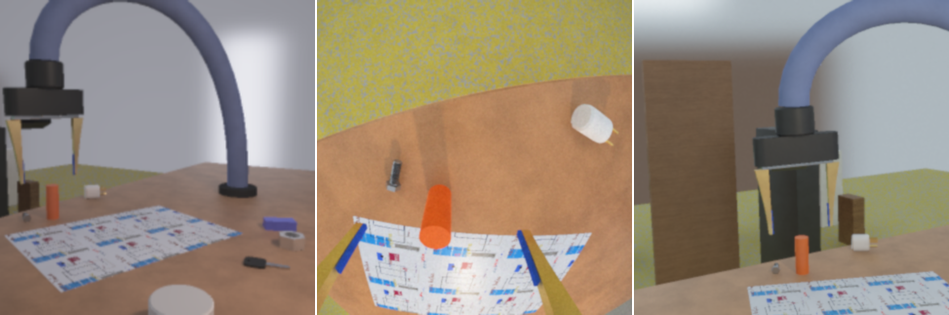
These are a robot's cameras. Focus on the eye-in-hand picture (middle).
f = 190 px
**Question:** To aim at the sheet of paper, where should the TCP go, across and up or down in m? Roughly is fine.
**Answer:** right 0.01 and down 0.12

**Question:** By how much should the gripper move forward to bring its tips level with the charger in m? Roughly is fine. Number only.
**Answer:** 0.04

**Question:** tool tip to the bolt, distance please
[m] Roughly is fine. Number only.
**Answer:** 0.07

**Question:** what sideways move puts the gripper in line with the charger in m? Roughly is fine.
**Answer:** right 0.12

